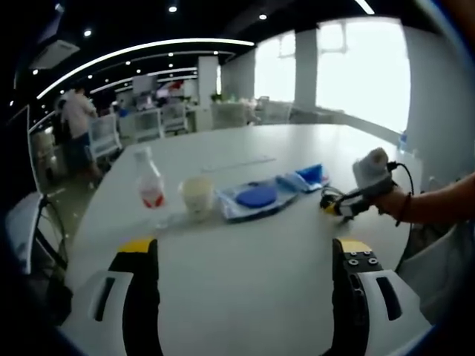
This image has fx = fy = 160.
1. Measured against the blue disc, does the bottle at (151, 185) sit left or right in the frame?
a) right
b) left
b)
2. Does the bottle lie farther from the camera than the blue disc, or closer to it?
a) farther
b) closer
b)
